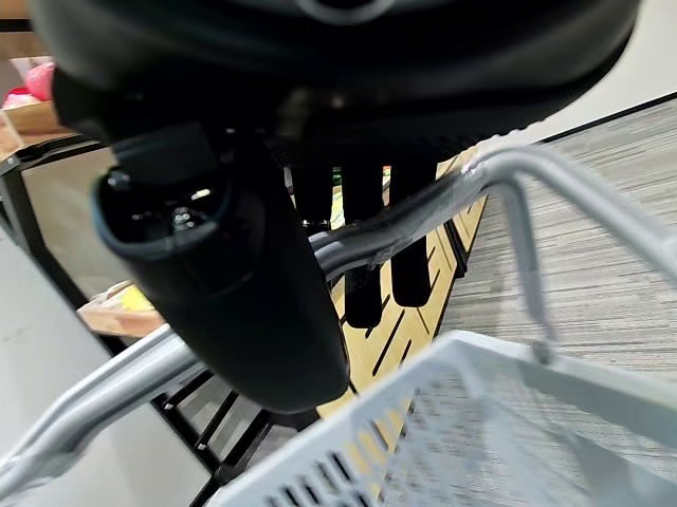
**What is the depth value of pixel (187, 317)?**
It's roughly 0.066 m from the lens.

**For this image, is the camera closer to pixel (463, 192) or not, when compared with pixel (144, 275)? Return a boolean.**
False

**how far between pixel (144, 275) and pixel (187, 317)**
Looks like 0.012 m.

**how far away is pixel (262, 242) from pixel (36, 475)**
Just about 0.130 m.

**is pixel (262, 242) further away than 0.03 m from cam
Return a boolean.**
True

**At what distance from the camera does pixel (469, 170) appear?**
Somewhere near 0.132 m.

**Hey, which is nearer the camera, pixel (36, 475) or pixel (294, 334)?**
That would be pixel (294, 334).

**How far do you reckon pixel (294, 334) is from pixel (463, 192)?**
Close to 0.089 m.

